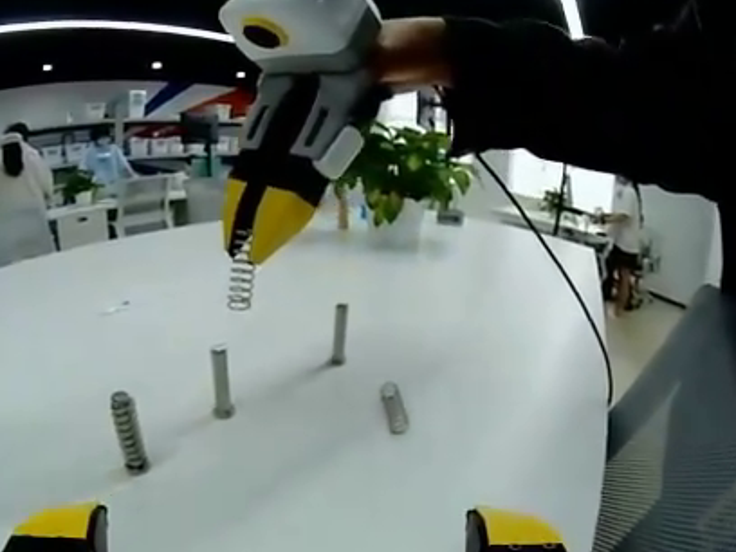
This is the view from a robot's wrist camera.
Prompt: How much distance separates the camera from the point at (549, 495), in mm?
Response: 208

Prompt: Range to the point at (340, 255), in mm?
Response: 825

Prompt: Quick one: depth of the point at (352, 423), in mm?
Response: 271

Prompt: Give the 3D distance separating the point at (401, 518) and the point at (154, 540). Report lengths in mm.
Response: 140

